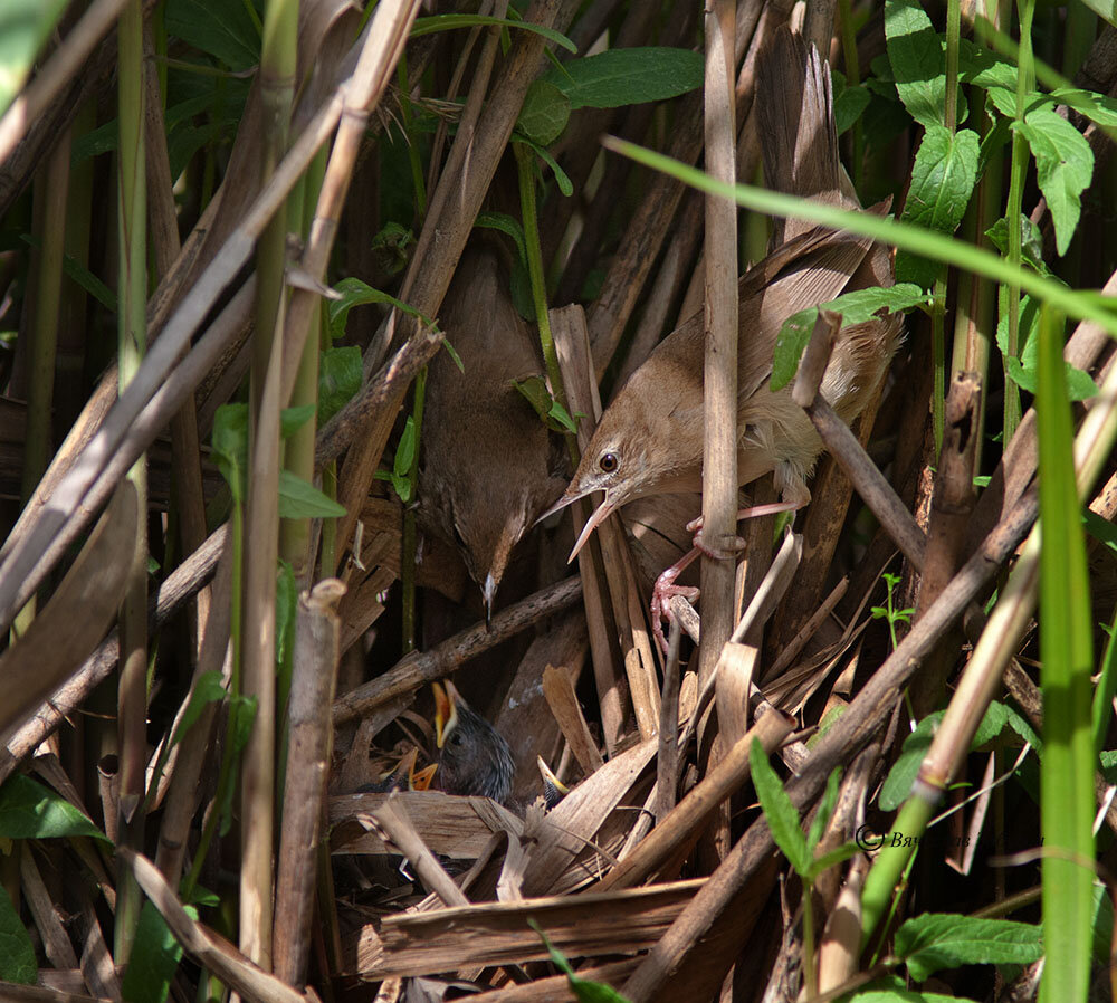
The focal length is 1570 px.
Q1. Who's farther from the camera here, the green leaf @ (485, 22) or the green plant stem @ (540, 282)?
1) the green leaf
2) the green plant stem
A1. 2

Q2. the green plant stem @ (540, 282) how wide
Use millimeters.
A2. 3 mm.

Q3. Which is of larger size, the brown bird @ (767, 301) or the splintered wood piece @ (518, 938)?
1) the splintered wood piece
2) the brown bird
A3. 2

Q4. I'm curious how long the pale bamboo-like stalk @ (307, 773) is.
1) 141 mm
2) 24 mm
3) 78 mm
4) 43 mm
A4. 3

